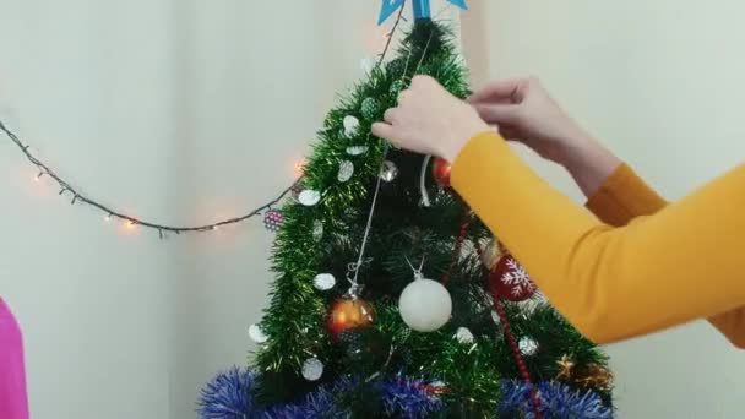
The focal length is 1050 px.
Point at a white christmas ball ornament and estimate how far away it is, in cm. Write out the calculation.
Location: (425, 305)
Edge pixels: (406, 287), (446, 322)
Size in pixels = √((446 - 406)² + (322 - 287)²) = 53 px
Actual size ≈ 6.5 cm
Distance from the camera = focal length × actual size / size in pixels = 1050 × 6.5 / 53 = 128.8 cm
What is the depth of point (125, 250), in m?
1.82
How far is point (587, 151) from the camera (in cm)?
132.1
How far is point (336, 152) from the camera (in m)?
1.41
